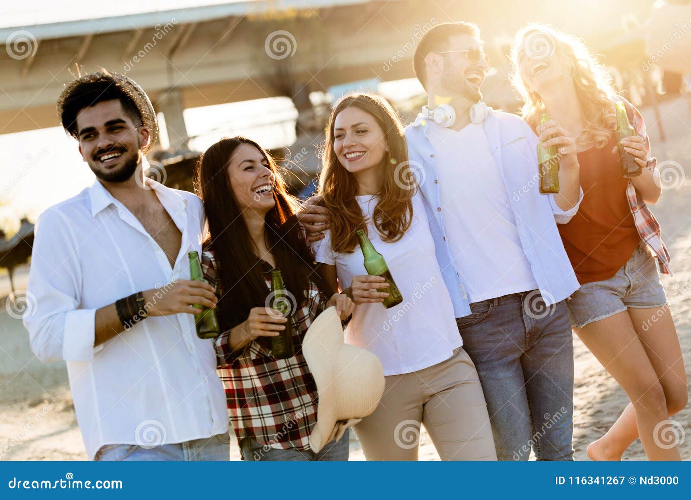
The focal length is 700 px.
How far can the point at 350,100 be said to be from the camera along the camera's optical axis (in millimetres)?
3482

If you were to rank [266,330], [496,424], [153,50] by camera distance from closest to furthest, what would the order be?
[266,330], [496,424], [153,50]

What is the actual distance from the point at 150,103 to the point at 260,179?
594 mm

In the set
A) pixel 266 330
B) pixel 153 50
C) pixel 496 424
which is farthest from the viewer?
pixel 153 50

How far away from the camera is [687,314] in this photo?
7.05 meters

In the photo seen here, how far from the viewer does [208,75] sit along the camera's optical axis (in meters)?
22.0

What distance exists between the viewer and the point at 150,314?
8.69ft

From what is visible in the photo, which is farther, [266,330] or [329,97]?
[329,97]

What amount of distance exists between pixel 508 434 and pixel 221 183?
1.82 m

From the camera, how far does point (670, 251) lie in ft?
31.8

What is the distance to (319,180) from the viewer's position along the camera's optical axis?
365 cm

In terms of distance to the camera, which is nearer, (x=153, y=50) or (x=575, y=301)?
(x=575, y=301)

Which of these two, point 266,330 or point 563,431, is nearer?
point 266,330

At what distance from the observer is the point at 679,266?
29.3 ft

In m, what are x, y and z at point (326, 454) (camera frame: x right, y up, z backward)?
(-0.08, -0.92, -3.14)

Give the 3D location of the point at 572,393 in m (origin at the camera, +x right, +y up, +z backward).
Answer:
(1.14, -0.72, -3.53)

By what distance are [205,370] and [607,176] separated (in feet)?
7.47

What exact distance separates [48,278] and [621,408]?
4513mm

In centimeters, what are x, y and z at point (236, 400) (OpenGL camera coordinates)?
(-48, -66, -308)

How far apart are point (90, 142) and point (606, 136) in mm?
2559

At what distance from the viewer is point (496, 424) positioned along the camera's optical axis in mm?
3396

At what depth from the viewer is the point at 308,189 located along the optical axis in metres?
15.2
